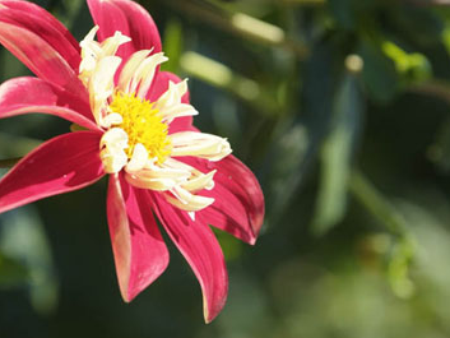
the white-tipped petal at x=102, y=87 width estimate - 0.6 cm
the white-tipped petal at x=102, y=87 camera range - 28.9 cm
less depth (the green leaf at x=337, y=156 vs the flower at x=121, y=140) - the flower
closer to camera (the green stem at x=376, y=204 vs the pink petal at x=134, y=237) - the pink petal
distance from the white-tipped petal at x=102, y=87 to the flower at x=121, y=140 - 1.3 cm
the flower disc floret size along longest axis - 2.1 cm
